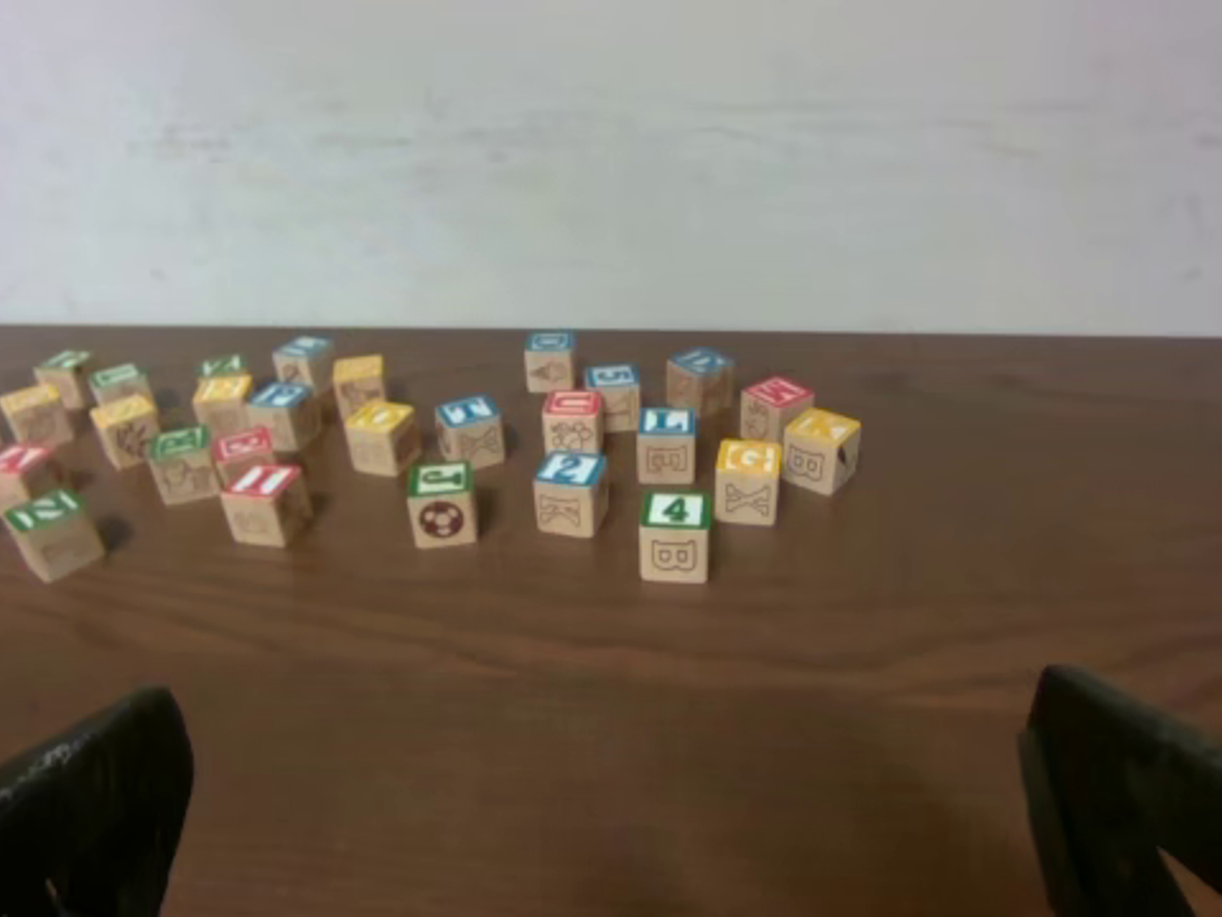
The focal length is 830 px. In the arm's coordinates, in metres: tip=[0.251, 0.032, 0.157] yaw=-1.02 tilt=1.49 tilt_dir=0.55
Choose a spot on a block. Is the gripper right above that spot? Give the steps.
Block: at (821, 434)
Going straight down, the gripper lands: below the picture
Error right in the picture ≈ 0.108 m
Error up in the picture ≈ 0.307 m
Picture right, in the arm's axes = (cos(yaw), sin(yaw)) = (cos(-1.02), sin(-1.02)) = (0.523, -0.852)
Picture up, in the arm's axes = (-sin(yaw), cos(yaw)) = (0.852, 0.523)
Move = error right × picture right + error up × picture up = 0.108 × (0.523, -0.852) + 0.307 × (0.852, 0.523) = (0.318, 0.069) m
New position = tip + move = (0.251, 0.032) + (0.318, 0.069) = (0.569, 0.101) m
Length of the move = √(0.318² + 0.069²) = 0.325 m
Lined up (within 0.02 m)? 0.325 ≥ 0.02, so no
